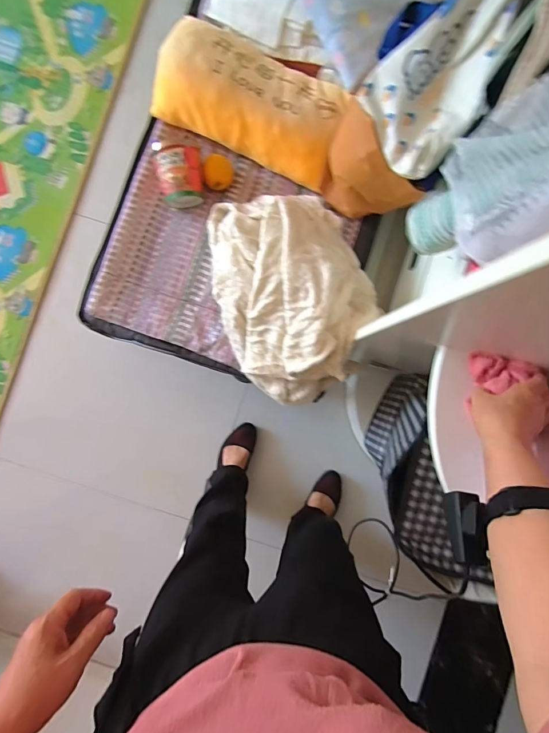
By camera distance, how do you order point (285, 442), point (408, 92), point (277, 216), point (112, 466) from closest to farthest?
point (408, 92) → point (277, 216) → point (285, 442) → point (112, 466)

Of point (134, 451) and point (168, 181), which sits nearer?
point (168, 181)

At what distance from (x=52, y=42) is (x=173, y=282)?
3.226 ft

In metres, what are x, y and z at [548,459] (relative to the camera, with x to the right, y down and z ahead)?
(0.332, 0.113, 0.450)

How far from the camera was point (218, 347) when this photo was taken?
2.849ft

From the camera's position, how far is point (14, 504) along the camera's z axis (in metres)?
1.231

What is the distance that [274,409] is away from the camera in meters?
1.165

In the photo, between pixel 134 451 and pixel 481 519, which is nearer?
pixel 481 519

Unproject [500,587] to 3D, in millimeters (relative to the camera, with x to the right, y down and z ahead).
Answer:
(189, 185, 310)

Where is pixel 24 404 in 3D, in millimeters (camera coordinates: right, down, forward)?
(-801, 121, 1190)

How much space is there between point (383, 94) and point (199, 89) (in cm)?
42.0

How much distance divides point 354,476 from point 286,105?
3.227 feet

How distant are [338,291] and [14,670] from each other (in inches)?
27.58

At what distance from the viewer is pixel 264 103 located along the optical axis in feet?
2.706

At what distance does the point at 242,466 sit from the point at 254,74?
0.982 m

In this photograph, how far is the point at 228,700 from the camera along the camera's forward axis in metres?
0.271

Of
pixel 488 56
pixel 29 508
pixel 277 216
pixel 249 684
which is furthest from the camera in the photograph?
pixel 29 508

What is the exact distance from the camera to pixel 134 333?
0.886m

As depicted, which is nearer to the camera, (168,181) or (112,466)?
(168,181)

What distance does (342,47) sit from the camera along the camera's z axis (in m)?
0.805

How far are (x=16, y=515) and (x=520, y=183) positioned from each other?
1578 millimetres

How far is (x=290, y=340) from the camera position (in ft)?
2.508

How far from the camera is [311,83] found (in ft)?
2.826
